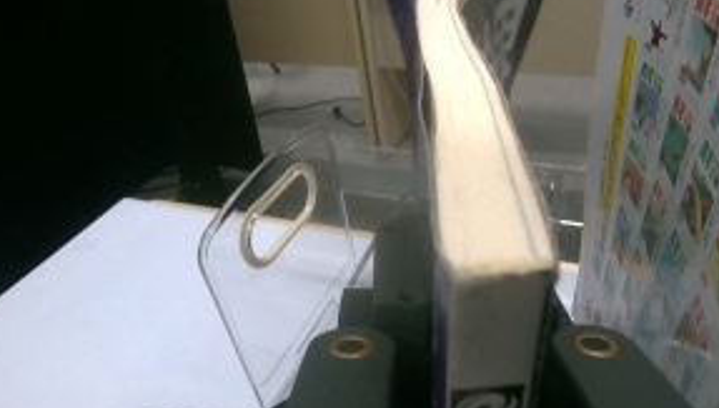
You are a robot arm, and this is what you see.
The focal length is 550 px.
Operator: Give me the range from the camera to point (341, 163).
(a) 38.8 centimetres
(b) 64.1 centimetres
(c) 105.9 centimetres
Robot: (a)
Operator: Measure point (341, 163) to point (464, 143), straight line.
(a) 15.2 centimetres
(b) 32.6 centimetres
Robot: (b)
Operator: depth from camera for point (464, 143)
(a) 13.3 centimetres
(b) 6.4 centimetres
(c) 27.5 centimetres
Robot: (b)
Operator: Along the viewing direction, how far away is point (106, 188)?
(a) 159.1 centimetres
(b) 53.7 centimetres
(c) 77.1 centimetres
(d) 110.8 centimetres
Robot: (a)
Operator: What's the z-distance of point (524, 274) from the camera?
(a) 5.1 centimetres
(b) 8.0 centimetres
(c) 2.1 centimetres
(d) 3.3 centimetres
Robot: (a)
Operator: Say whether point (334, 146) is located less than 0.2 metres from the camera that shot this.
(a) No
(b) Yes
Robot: (a)
